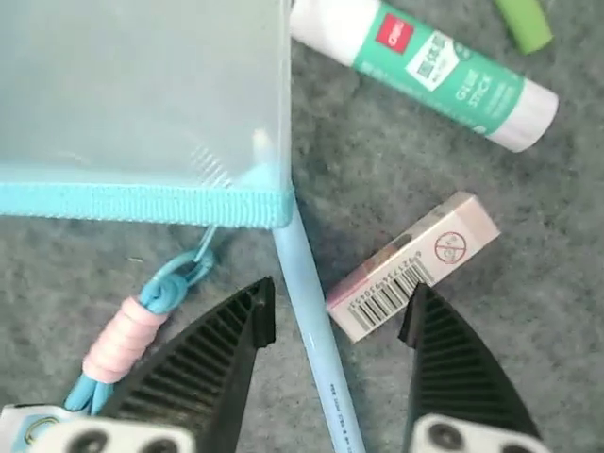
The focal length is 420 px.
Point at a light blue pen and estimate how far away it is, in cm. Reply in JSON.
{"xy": [316, 330], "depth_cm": 14.6}
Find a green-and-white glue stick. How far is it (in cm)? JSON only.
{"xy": [425, 71], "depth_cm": 12.7}
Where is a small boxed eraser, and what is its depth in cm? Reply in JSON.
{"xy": [412, 267], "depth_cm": 13.7}
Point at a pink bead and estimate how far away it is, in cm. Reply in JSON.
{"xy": [124, 334], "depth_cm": 14.4}
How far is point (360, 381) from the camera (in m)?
0.159
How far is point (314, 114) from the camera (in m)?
0.143
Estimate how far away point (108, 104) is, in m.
0.143
